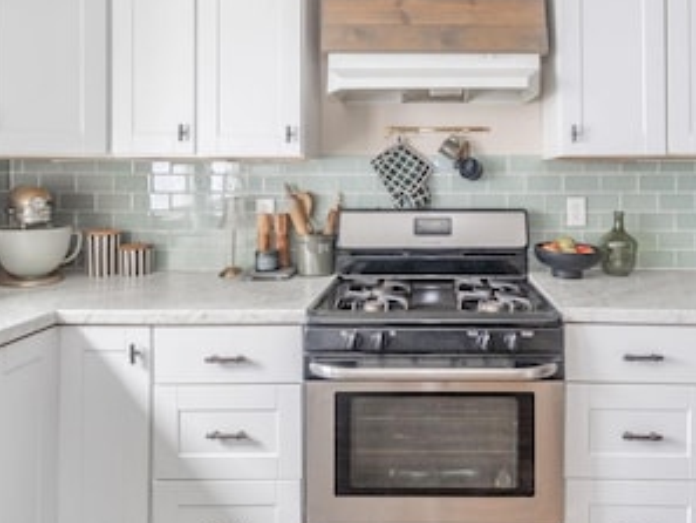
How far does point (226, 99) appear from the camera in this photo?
230cm

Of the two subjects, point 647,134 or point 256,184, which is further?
point 256,184

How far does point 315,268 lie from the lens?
253 cm

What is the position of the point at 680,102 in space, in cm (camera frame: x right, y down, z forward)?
(124, -60, 214)

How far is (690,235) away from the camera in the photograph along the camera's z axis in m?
2.49

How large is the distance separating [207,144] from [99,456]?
109cm

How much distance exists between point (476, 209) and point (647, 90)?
0.80m

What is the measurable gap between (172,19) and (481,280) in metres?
1.53

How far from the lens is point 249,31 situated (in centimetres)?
226

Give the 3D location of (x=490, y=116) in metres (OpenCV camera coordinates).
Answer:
(0.62, -0.63, 2.53)

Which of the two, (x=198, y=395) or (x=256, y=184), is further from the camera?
(x=256, y=184)

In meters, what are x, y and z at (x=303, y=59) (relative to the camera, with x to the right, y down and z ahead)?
(-0.16, -0.77, 2.27)

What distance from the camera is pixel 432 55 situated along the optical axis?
6.84 feet

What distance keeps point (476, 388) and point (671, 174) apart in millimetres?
1363

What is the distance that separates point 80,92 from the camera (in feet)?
7.43

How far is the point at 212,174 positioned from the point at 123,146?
0.42m

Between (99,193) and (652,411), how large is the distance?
90.2 inches

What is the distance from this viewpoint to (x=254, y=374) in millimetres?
2000

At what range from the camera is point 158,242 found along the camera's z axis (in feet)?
8.98

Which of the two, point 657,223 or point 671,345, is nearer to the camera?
point 671,345

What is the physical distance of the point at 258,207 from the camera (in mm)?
2656
